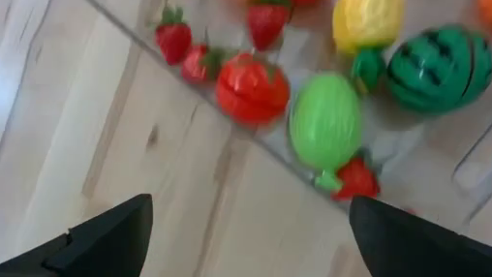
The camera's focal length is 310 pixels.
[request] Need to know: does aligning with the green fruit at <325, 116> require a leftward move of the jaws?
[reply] No
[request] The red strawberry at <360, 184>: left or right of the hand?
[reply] Right
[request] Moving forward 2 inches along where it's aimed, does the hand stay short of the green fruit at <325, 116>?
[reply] Yes
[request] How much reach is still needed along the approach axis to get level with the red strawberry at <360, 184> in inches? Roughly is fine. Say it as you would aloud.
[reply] Four inches
